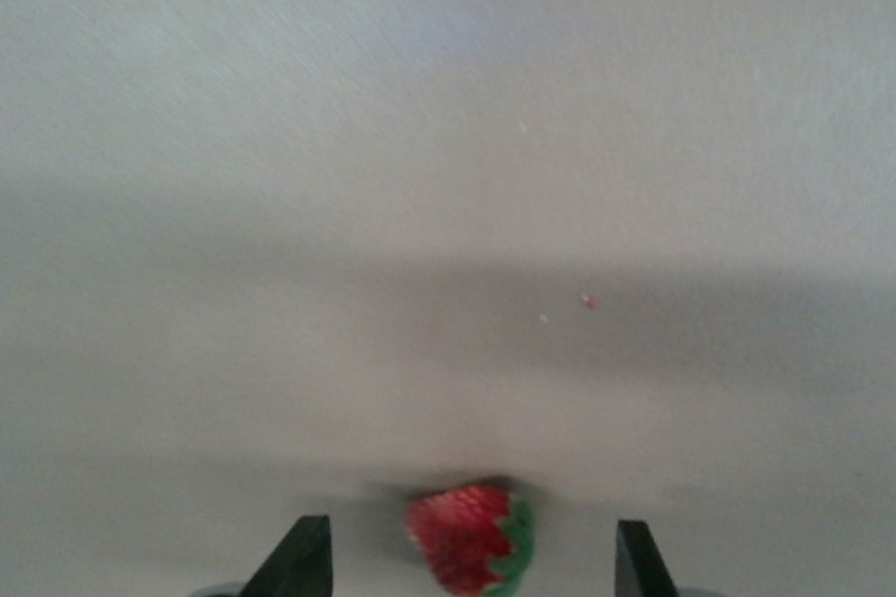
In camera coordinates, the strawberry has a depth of 16.7 centimeters.
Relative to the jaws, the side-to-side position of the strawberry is 0.2 centimeters left.
